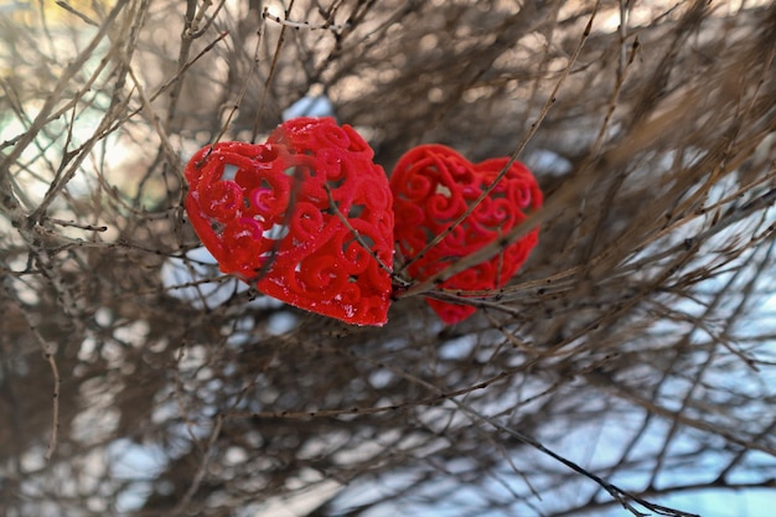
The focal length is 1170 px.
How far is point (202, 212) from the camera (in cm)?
42.3
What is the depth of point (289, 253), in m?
0.42
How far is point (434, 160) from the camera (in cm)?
48.9
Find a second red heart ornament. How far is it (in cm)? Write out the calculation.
Pixel: (446, 201)
Endpoints: (433, 144), (486, 289)
Apparent span = sqrt((486 - 433)^2 + (289 - 144)^2) = 154 px
Physical span: about 6.5 cm
Depth = focal length * physical span / apparent span = 1170 * 6.5 / 154 = 49.4 cm
